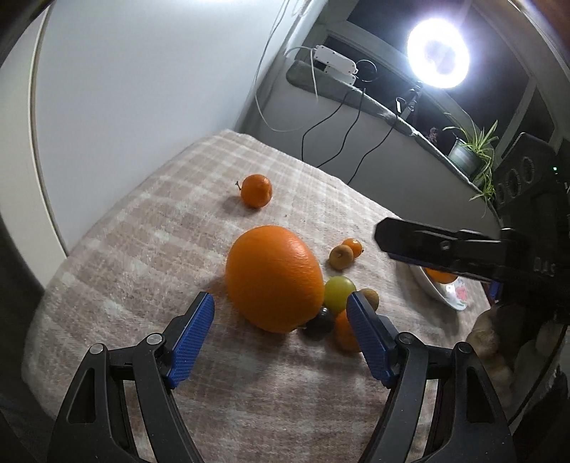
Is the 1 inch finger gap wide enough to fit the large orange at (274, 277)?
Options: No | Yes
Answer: No
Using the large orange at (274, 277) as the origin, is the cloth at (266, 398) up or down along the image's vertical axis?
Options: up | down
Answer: down
